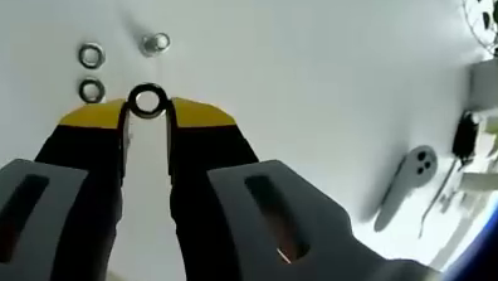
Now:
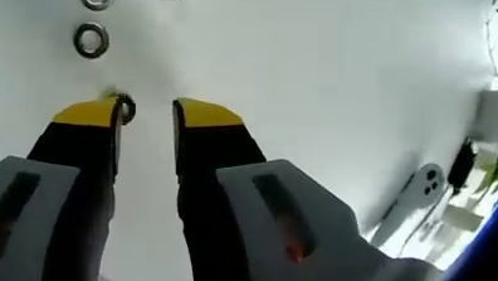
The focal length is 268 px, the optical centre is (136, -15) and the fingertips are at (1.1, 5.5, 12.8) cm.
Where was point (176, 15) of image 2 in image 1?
[157, 66]
